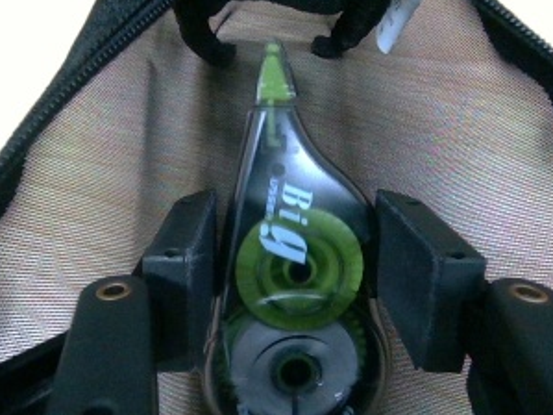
Along the camera's viewing axis, point (x=370, y=236) is 0.09m out.
The camera sees point (x=529, y=273) at a depth of 0.14m.
Point (x=437, y=228) has a depth from the camera of 0.08m.
